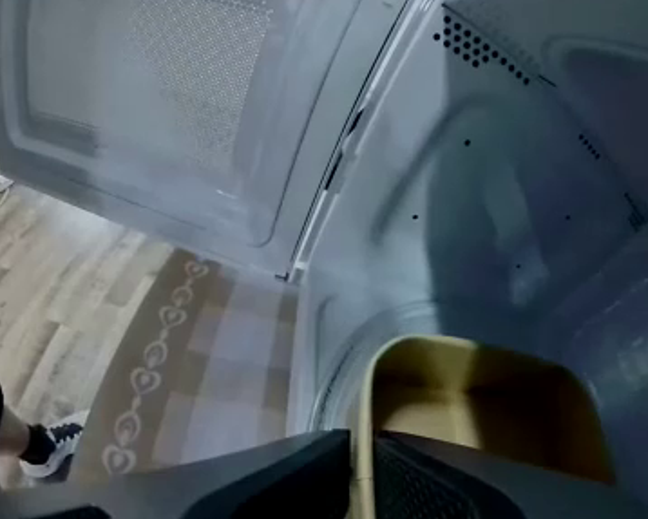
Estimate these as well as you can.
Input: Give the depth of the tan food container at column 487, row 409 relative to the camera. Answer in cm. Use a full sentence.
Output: The range from the camera to the tan food container at column 487, row 409 is 12.6 cm.
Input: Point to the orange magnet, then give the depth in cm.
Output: I don't see any orange magnet in this image.
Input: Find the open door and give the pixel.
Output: column 180, row 66
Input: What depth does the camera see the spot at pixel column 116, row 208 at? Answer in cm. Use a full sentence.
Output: From where the picture was taken, the spot at pixel column 116, row 208 is about 21.7 cm away.
